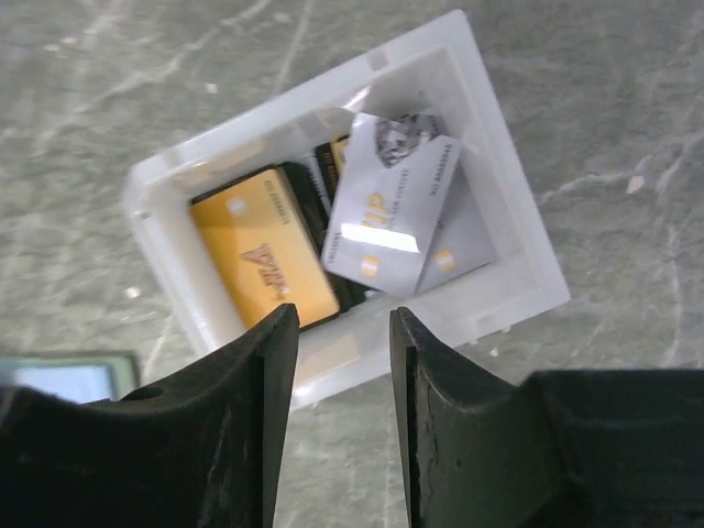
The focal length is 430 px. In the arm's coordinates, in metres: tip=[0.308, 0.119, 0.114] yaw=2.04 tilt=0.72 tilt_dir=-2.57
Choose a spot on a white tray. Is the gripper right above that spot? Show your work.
White tray: at (431, 65)
Going straight down, the gripper lands at: (367, 267)
Gap right in the image ≈ 0.028 m
Gap up in the image ≈ 0.091 m
Image right, in the arm's axes = (cos(yaw), sin(yaw)) = (cos(2.04), sin(2.04)) = (-0.452, 0.892)
Image up, in the arm's axes = (-sin(yaw), cos(yaw)) = (-0.892, -0.452)
Move = gap right * image right + gap up * image up = 0.028 * (-0.452, 0.892) + 0.091 * (-0.892, -0.452) = (-0.094, -0.016) m
New position = tip + move = (0.308, 0.119) + (-0.094, -0.016) = (0.214, 0.103) m
Length of the move = sqrt((-0.094)^2 + (-0.016)^2) = 0.095 m
Lined up (within 0.02 m)? 0.095 >= 0.02, so no
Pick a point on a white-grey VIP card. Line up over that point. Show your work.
White-grey VIP card: at (399, 167)
Going straight down, the gripper lands at: (367, 267)
Gap right in the image ≈ 0.016 m
Gap up in the image ≈ 0.052 m
Image right, in the arm's axes = (cos(yaw), sin(yaw)) = (cos(2.04), sin(2.04)) = (-0.452, 0.892)
Image up, in the arm's axes = (-sin(yaw), cos(yaw)) = (-0.892, -0.452)
Move = gap right * image right + gap up * image up = 0.016 * (-0.452, 0.892) + 0.052 * (-0.892, -0.452) = (-0.054, -0.009) m
New position = tip + move = (0.308, 0.119) + (-0.054, -0.009) = (0.254, 0.110) m
Length of the move = sqrt((-0.054)^2 + (-0.009)^2) = 0.055 m
Lined up to begin with (within 0.02 m)? 0.055 >= 0.02, so no
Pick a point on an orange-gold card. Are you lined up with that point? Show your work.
Orange-gold card: at (250, 226)
Going straight down, the gripper lands at: (367, 267)
Gap right in the image ≈ -0.063 m
Gap up in the image ≈ 0.021 m
Image right, in the arm's axes = (cos(yaw), sin(yaw)) = (cos(2.04), sin(2.04)) = (-0.452, 0.892)
Image up, in the arm's axes = (-sin(yaw), cos(yaw)) = (-0.892, -0.452)
Move = gap right * image right + gap up * image up = -0.063 * (-0.452, 0.892) + 0.021 * (-0.892, -0.452) = (0.010, -0.066) m
New position = tip + move = (0.308, 0.119) + (0.010, -0.066) = (0.318, 0.053) m
Length of the move = sqrt(0.010^2 + (-0.066)^2) = 0.067 m
Lined up (within 0.02 m)? 0.067 >= 0.02, so no
